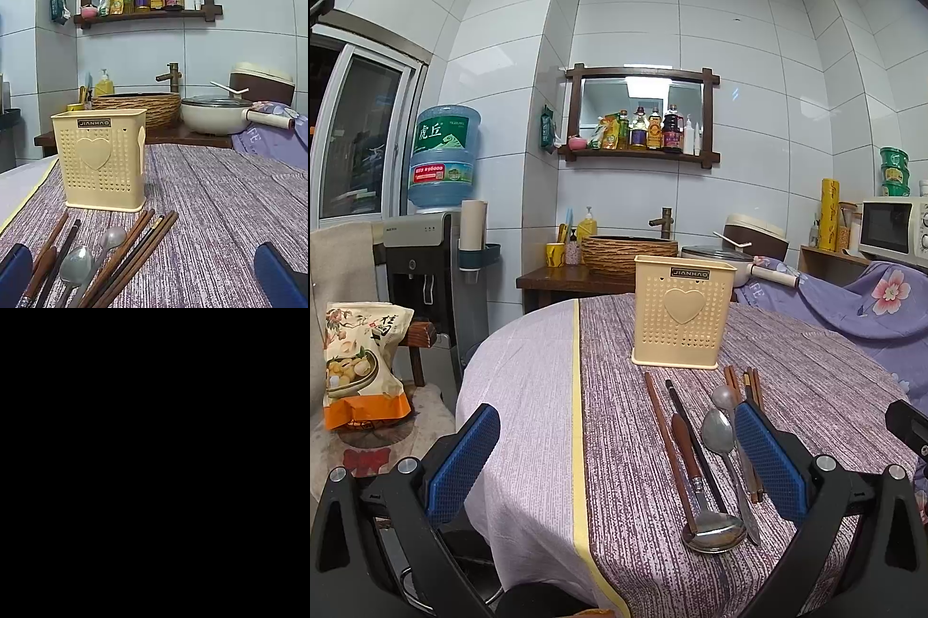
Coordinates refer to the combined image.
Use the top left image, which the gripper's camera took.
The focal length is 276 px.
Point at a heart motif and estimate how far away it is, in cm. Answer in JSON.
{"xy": [100, 160], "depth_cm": 41.6}
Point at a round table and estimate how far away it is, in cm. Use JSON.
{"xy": [231, 234], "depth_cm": 35.1}
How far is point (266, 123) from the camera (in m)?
0.866
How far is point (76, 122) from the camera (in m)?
0.405
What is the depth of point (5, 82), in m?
1.110
